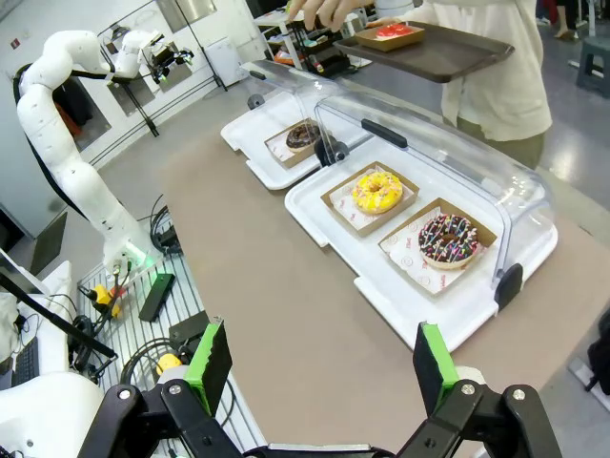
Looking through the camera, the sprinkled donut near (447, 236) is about 19.5 in away.
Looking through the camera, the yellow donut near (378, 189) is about 24.6 in away.
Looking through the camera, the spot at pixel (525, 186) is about 13.7 in away.
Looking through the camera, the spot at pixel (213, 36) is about 138.6 in away.
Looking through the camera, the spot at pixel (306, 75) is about 28.3 in away.
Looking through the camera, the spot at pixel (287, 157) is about 32.2 in away.
